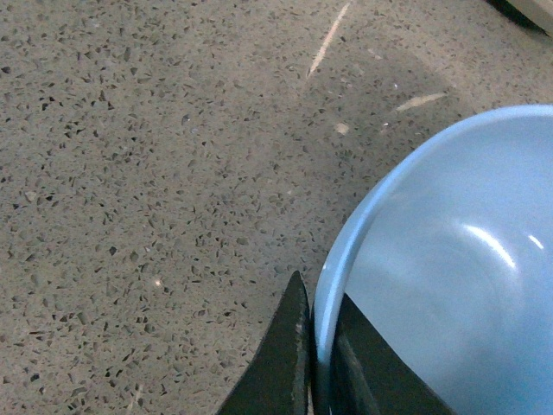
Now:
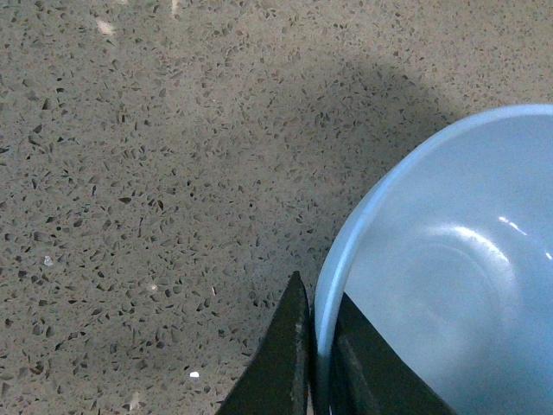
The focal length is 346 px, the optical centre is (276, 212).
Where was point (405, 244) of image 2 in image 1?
moved
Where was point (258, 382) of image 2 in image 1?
on the gripper
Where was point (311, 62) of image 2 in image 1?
out of view
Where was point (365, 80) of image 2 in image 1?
out of view
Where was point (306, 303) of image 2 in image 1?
on the gripper
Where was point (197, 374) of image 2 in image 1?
out of view
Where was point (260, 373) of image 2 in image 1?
on the gripper
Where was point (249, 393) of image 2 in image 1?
on the gripper
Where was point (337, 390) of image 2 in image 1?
on the gripper
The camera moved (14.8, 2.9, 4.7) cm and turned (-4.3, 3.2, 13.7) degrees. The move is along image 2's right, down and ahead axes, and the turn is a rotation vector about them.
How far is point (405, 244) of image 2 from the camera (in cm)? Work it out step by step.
Match in image 1: it moved, so can't triangulate
Estimated depth ≈ 12.7 cm
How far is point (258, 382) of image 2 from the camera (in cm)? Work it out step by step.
Match in image 1: it moves with the camera, so can't triangulate
Estimated depth ≈ 6.1 cm
